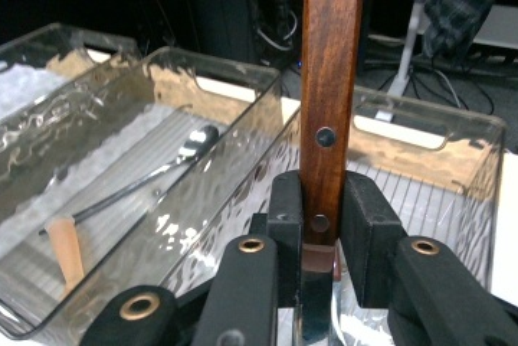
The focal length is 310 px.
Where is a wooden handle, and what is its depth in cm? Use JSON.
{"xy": [333, 16], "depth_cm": 7.4}
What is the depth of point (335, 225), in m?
0.092
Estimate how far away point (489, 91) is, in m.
1.523
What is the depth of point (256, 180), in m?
0.227
